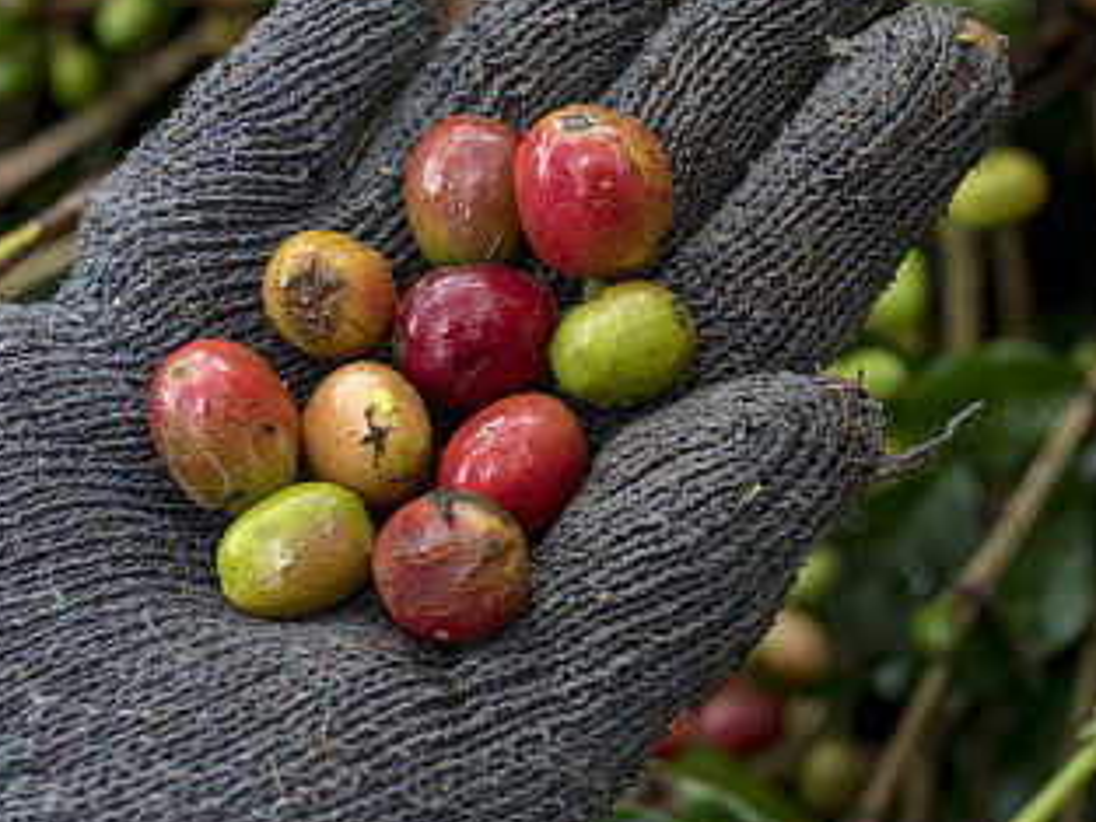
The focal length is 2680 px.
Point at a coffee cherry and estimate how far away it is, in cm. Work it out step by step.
Position in the image: (593, 190)
Edges: (569, 106), (618, 274)
Size in pixels = sqrt((618 - 569)^2 + (274 - 106)^2) = 175 px
Real size: about 2.1 cm
Depth = focal length * real size / size in pixels = 2680 * 2.1 / 175 = 32.2 cm
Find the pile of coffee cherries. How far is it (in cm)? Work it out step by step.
Position in the image: (435, 379)
Edges: (232, 603), (653, 134)
Size in pixels = sqrt((653 - 232)^2 + (603 - 134)^2) = 630 px
Real size: about 7.6 cm
Depth = focal length * real size / size in pixels = 2680 * 7.6 / 630 = 32.3 cm
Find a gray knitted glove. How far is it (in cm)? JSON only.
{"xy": [75, 613], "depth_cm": 31.9}
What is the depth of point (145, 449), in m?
0.34
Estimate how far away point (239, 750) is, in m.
0.30
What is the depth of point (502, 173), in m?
0.33
